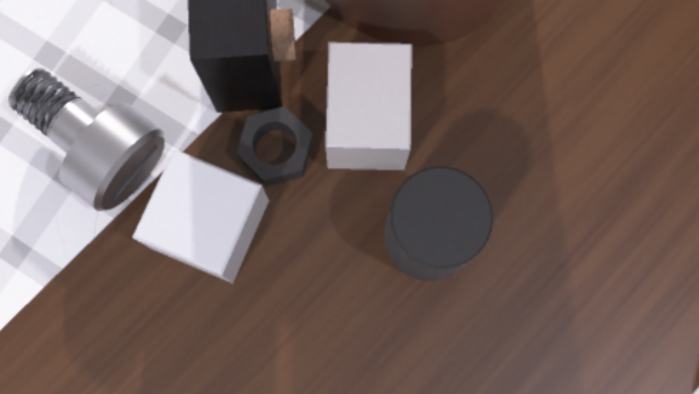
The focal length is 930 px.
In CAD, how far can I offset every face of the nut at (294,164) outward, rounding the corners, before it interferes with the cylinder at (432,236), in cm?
around 3.6cm
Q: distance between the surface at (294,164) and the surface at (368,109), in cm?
around 4.0cm
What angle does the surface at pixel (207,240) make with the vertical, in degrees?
around 90 deg
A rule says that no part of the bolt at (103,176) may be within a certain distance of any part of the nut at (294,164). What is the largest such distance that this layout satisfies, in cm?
around 2.7cm
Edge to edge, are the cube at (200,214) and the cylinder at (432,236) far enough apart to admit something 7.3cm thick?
nope
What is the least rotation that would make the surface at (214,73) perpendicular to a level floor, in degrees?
around 0 deg
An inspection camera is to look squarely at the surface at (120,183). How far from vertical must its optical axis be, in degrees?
around 89 deg
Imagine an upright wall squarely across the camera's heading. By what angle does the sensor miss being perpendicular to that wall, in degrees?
around 10 deg
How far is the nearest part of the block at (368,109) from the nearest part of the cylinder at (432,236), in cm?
around 1.0cm
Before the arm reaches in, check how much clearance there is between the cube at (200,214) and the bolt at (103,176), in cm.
around 1.0cm
